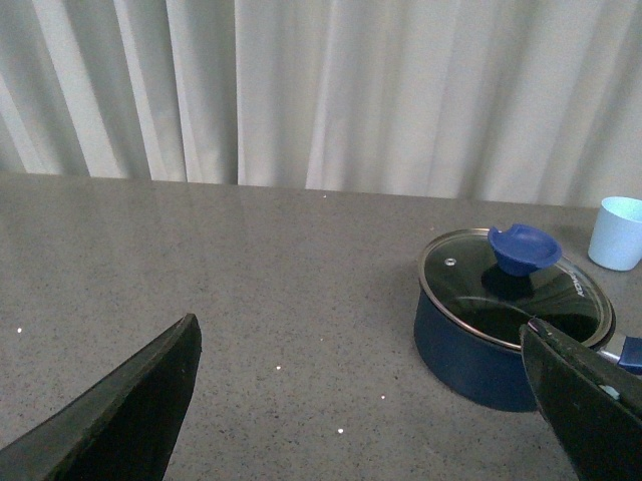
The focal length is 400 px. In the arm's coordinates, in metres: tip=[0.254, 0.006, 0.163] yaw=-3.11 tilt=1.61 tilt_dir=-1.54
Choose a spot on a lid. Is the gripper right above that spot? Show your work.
Lid: at (578, 306)
Going straight down, the gripper lands: below the picture
Error right in the picture ≈ 0.227 m
Error up in the picture ≈ 0.207 m
Picture right, in the arm's axes = (cos(yaw), sin(yaw)) = (cos(-3.11), sin(-3.11)) = (-1.000, -0.032)
Picture up, in the arm's axes = (-sin(yaw), cos(yaw)) = (0.032, -1.000)
Move = error right × picture right + error up × picture up = 0.227 × (-1.000, -0.032) + 0.207 × (0.032, -1.000) = (-0.220, -0.214) m
New position = tip + move = (0.254, 0.006) + (-0.220, -0.214) = (0.034, -0.208) m
Distance to move = √((-0.220)² + (-0.214)²) = 0.307 m
Lined up (within 0.02 m)? 0.307 ≥ 0.02, so no
